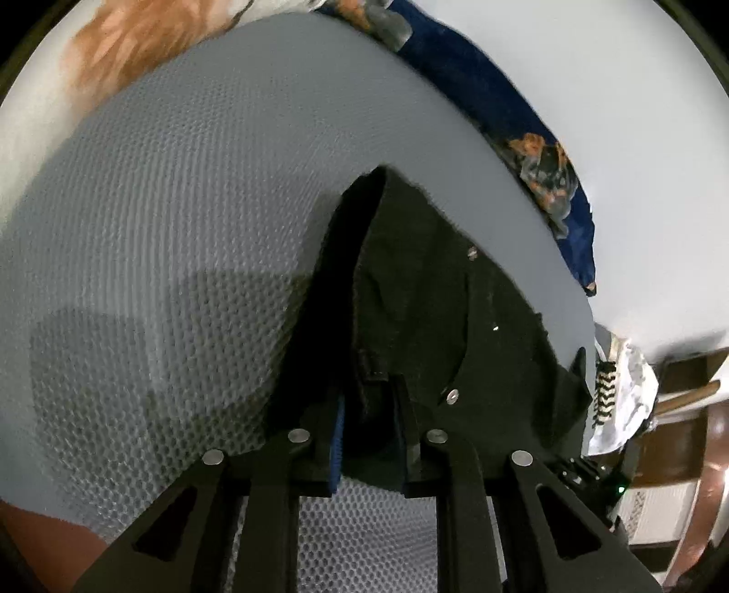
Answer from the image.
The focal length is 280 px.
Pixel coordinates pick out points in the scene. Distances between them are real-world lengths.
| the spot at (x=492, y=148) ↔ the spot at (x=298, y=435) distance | 54.9 cm |
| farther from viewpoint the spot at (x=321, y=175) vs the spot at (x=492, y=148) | The spot at (x=492, y=148) |
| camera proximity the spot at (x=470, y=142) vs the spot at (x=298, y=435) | The spot at (x=298, y=435) |
